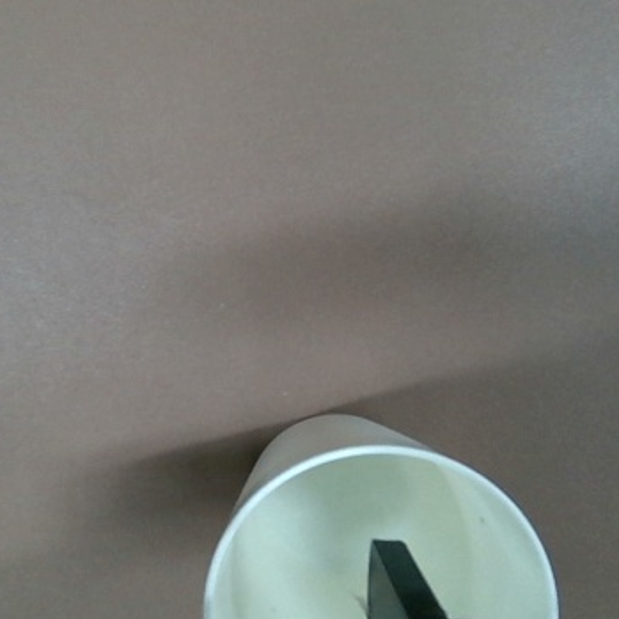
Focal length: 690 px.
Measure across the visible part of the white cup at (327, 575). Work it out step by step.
Physical span: about 7.4 cm
Edges: (204, 616), (521, 513)
Span in pixels = sqrt((521 - 204)^2 + (616 - 513)^2) = 333 px
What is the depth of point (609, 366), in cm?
22.6
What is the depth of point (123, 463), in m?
0.237
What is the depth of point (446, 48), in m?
0.222
